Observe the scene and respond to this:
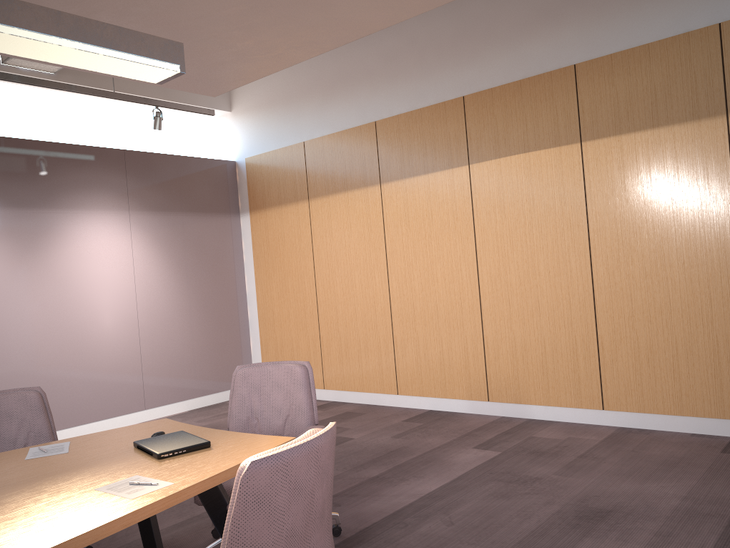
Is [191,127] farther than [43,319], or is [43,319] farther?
[191,127]

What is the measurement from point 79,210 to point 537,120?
184 inches

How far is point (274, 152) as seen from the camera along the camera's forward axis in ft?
25.5

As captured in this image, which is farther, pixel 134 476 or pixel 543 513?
pixel 543 513

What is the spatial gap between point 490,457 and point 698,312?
1928mm

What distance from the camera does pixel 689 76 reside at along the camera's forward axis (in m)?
4.77

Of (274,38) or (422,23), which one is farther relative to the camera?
(422,23)

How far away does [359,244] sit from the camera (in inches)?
274

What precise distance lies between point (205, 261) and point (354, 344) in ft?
7.22

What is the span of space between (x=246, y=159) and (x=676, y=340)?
5.44m

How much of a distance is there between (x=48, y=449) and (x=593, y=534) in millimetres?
2685

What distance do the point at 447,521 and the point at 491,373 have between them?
8.38 feet

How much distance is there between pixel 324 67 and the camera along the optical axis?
23.5 feet

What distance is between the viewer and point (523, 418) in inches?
227

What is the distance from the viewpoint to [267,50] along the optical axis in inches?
180

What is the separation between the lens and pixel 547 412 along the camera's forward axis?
18.5 feet

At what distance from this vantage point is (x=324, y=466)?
6.41ft

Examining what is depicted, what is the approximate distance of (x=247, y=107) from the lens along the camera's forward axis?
8063 millimetres

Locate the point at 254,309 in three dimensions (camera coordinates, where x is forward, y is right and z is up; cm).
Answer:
(816, -142, -46)

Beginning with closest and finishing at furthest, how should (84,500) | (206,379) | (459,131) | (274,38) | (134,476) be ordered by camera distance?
(84,500)
(134,476)
(274,38)
(459,131)
(206,379)

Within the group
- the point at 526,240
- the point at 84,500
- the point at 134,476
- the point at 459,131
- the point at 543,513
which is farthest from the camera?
the point at 459,131

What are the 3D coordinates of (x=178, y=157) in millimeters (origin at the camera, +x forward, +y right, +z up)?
(7603, -2237, 1393)

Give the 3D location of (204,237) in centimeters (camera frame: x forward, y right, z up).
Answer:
(781, -197, 45)
